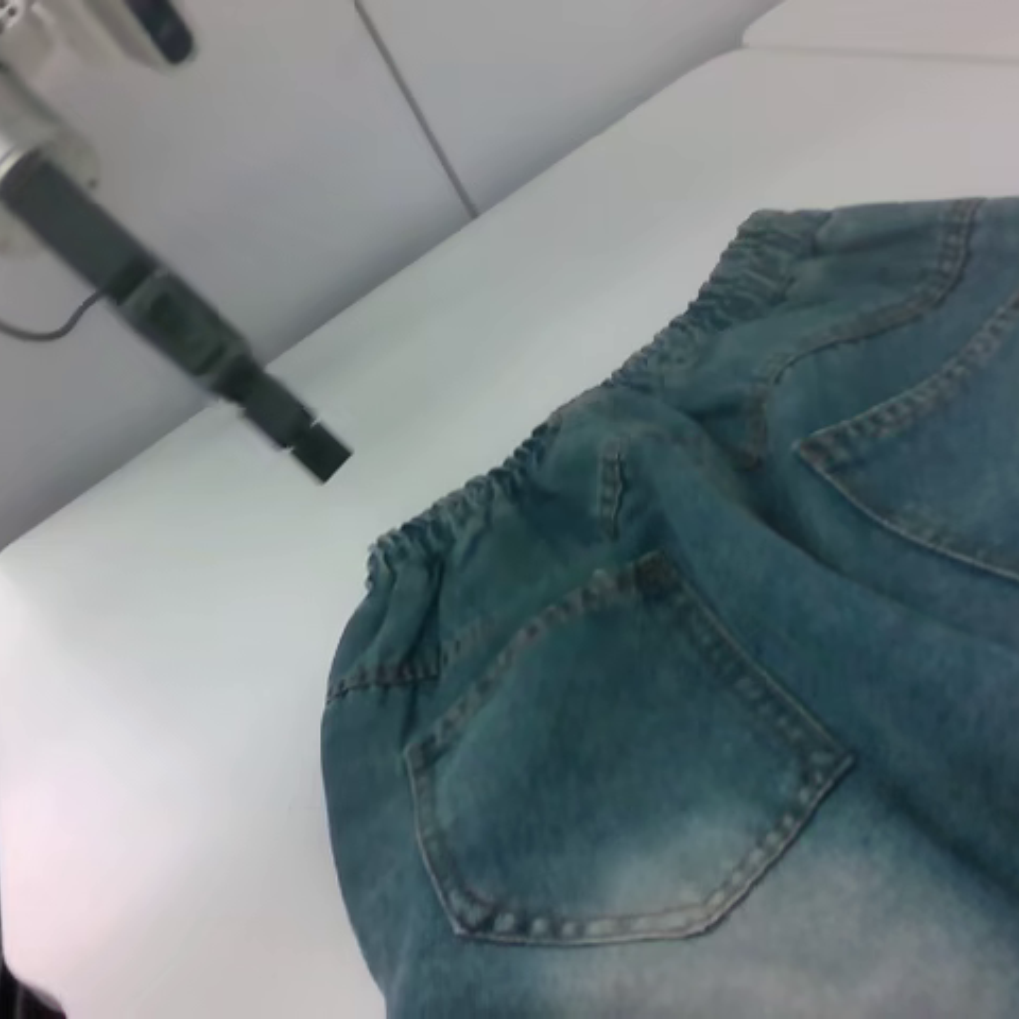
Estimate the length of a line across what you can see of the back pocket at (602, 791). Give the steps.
Actual span ~ 12.3 cm
Endpoints: (455, 927), (747, 658)
Span in the image = sqrt((747 - 455)**2 + (927 - 658)**2) = 397 px
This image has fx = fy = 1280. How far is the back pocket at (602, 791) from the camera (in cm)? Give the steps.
Distance = focal length * actual span / span in the image = 1280 * 12.3 / 397 = 39.7 cm
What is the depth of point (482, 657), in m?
0.47
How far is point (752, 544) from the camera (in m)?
0.41
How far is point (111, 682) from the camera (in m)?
0.62
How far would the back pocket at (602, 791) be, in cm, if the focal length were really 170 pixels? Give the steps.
Distance = focal length * actual span / span in the image = 170 * 12.3 / 397 = 5.3 cm
